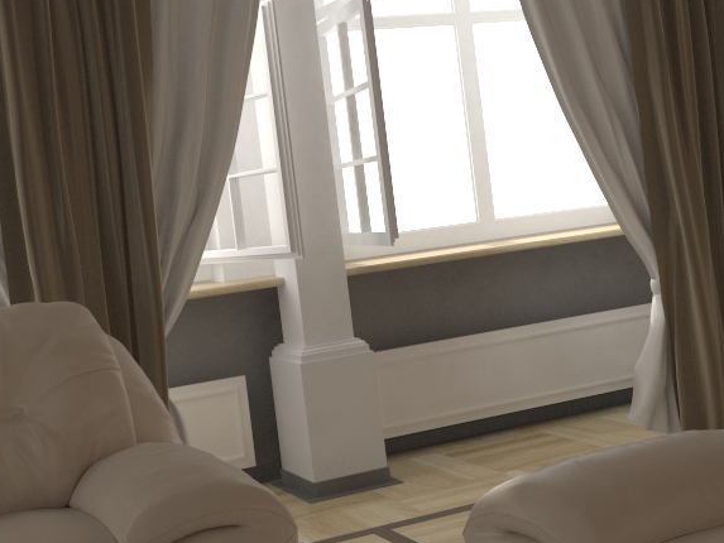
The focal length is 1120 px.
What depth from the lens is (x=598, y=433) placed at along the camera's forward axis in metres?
4.68

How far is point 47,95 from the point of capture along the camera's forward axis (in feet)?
10.7

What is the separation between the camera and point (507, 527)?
196 cm

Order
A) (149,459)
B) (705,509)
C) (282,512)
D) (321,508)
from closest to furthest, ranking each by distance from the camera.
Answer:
(705,509) < (282,512) < (149,459) < (321,508)

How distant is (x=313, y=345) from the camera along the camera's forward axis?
4.14 m

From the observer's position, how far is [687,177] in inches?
170

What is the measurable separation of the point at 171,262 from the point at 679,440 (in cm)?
189

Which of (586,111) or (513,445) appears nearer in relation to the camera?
(586,111)

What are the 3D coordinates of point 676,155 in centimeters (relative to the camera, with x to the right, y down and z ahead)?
(115, -43, 423)

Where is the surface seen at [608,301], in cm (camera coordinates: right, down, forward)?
(110, 13, 519)

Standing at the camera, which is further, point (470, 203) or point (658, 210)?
point (470, 203)

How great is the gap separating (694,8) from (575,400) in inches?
69.4

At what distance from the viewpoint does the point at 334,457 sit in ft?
13.5

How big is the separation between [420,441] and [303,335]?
35.8 inches

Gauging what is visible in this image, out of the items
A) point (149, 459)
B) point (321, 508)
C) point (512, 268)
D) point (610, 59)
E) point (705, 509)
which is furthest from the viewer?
point (512, 268)

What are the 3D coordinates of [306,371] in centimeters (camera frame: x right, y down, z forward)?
(-20, 36, 407)

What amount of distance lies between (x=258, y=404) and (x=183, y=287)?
1027mm

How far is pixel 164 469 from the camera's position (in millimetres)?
2278

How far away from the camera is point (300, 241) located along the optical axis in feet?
12.8

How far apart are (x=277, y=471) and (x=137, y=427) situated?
5.92 feet

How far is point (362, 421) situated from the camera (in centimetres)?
417

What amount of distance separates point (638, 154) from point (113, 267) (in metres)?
2.11
